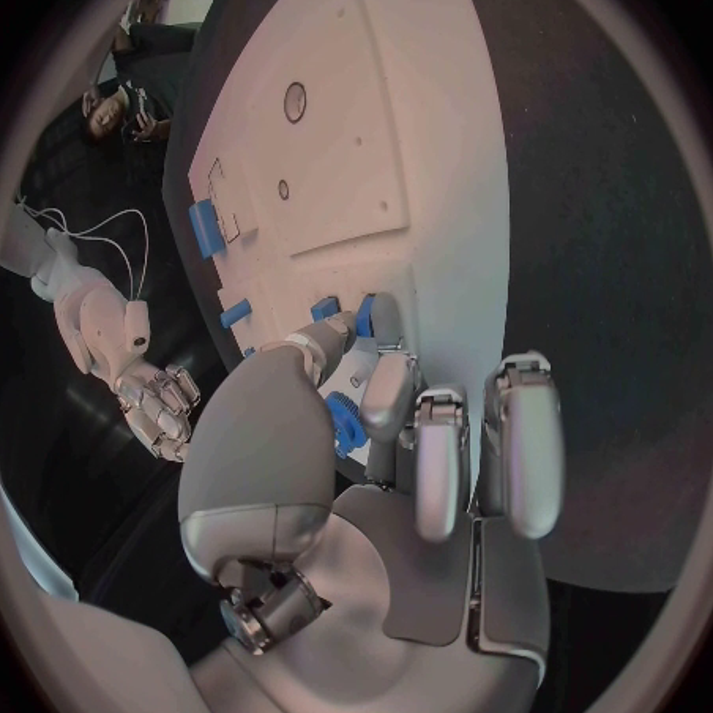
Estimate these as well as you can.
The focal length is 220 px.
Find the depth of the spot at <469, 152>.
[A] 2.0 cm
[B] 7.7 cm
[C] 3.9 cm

B

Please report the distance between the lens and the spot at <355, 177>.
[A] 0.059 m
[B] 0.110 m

B

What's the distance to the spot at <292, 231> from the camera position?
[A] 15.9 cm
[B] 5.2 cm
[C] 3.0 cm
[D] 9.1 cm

A

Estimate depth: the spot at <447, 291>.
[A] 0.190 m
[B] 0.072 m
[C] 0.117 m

C

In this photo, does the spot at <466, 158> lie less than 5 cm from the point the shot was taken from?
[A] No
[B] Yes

A

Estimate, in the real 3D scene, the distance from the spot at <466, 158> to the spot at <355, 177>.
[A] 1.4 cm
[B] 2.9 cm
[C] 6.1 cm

C

